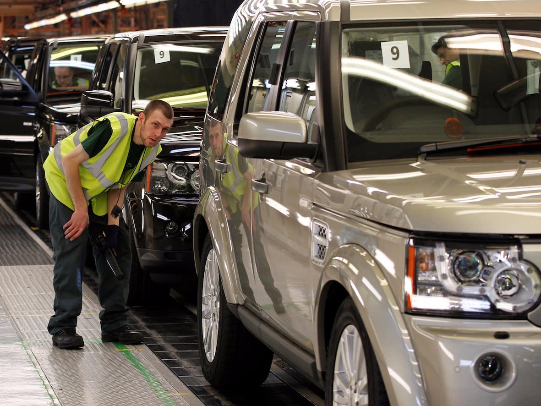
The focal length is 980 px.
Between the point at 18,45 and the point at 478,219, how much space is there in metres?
14.7

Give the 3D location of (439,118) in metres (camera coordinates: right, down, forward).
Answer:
(0.69, -0.34, 3.97)

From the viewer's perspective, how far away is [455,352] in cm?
287

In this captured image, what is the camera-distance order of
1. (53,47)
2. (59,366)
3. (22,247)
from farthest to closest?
1. (53,47)
2. (22,247)
3. (59,366)

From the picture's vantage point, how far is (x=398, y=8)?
413cm

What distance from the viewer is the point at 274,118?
3822mm

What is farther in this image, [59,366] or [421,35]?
[59,366]

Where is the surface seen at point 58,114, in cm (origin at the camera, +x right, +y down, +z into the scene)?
(-232, -97, 1076)

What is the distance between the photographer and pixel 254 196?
15.3 feet

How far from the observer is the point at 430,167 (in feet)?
11.9

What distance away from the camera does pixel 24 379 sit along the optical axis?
563 cm

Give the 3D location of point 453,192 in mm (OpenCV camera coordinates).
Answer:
(596, -34, 3191)

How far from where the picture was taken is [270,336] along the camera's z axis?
448cm

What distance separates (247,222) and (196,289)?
164 inches

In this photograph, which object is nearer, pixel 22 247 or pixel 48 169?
pixel 48 169

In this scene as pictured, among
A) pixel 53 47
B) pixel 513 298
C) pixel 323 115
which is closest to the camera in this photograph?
pixel 513 298

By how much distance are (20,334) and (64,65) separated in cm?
664

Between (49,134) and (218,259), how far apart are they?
615 centimetres

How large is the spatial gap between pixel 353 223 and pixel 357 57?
0.94 m

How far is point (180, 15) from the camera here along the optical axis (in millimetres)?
14728

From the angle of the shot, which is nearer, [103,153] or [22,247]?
[103,153]

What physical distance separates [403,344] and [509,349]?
322mm

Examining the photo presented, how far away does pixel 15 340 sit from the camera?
655cm
